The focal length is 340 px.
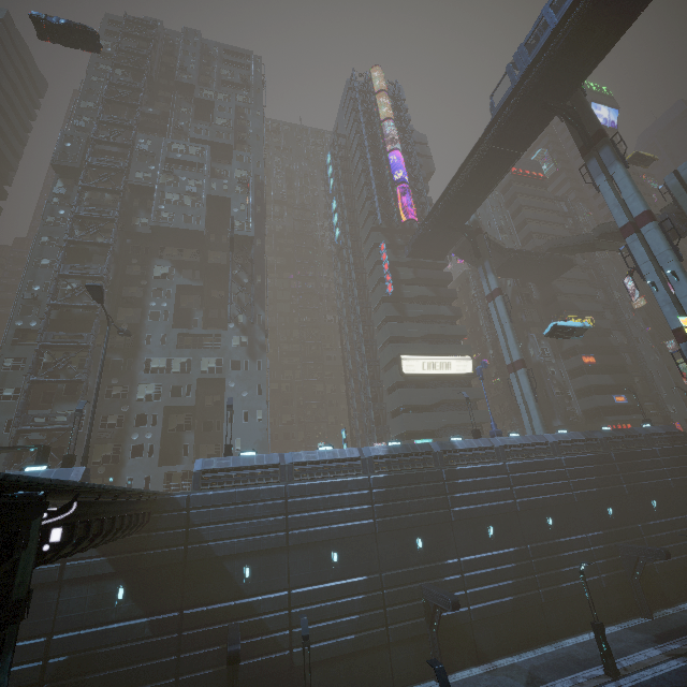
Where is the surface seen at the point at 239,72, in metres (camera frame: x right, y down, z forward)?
(-18.34, -47.98, 60.81)

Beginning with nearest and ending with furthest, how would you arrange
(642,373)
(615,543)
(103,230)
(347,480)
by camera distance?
(347,480)
(615,543)
(103,230)
(642,373)

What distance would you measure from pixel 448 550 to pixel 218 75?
75496mm

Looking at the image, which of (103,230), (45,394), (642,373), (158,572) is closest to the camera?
(158,572)

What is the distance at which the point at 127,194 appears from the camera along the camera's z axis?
43.0 metres

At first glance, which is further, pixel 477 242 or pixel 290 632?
pixel 477 242

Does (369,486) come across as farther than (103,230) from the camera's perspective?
No

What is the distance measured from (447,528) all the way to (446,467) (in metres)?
4.30

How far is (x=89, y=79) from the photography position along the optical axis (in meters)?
50.6

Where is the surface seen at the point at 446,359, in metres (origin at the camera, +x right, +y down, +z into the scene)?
(13.18, 2.00, 44.16)

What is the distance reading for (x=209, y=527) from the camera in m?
20.9

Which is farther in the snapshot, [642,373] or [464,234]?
[642,373]

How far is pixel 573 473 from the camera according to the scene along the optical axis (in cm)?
2977

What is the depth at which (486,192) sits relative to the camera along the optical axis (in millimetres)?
39938

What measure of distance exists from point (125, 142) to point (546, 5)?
158 ft

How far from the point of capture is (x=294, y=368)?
67.9 meters

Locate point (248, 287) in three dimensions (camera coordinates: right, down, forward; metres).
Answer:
(-12.25, -7.26, 44.28)

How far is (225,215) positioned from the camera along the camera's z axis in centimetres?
4778

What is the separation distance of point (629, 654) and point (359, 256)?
159ft

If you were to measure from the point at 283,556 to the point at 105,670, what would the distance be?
387 inches

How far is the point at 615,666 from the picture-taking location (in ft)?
64.4

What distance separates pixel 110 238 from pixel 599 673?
5640cm

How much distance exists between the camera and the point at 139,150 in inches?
1731
